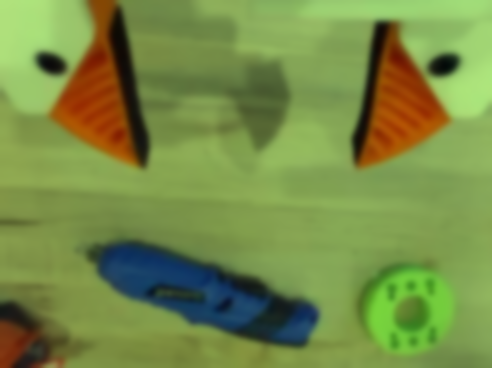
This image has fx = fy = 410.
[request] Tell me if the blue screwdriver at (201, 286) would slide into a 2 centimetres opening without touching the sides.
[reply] No
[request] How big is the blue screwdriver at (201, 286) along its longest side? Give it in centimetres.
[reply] 21.9 centimetres
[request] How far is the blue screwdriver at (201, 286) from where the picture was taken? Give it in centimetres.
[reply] 35.5 centimetres
